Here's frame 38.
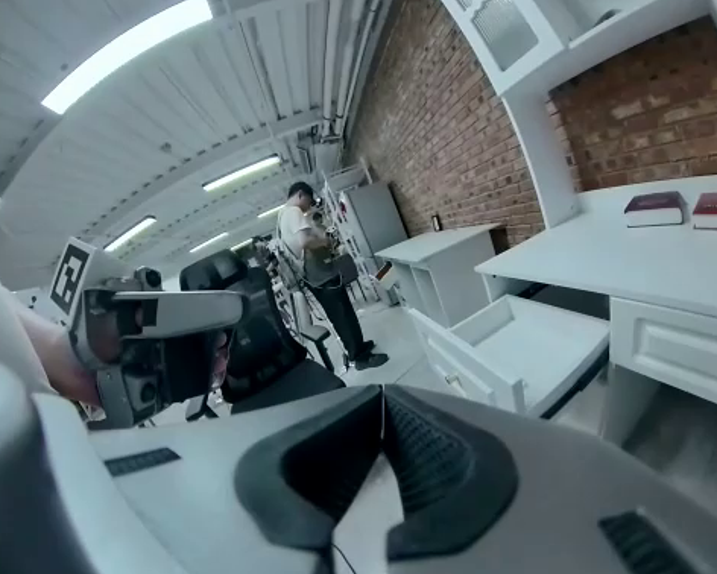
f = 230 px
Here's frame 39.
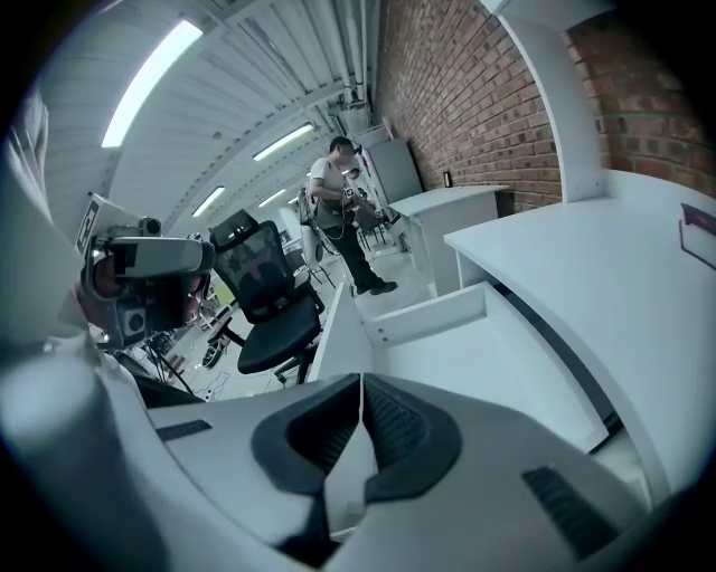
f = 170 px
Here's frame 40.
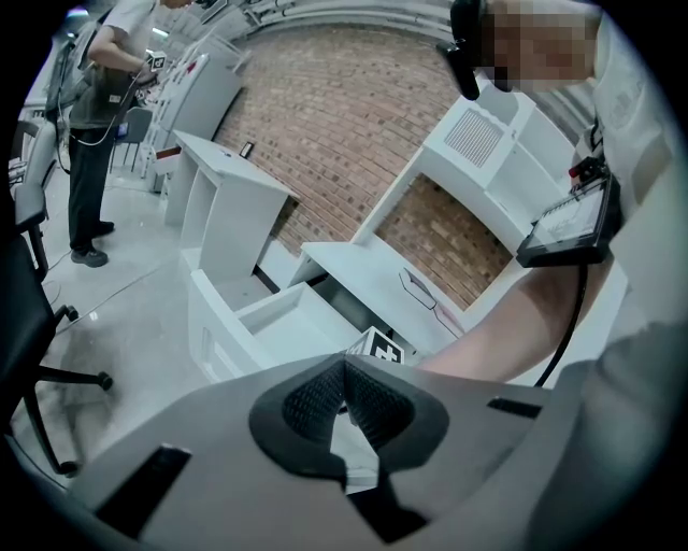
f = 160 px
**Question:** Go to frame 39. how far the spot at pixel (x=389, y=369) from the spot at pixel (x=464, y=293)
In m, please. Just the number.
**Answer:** 0.24

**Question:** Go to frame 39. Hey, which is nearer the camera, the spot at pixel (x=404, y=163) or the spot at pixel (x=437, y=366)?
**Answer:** spot at pixel (x=437, y=366)

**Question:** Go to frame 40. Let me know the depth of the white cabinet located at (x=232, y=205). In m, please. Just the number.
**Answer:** 0.69

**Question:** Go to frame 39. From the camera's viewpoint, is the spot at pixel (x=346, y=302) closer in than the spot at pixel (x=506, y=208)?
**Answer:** Yes.

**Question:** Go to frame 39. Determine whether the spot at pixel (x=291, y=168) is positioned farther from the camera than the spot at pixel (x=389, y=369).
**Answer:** Yes.

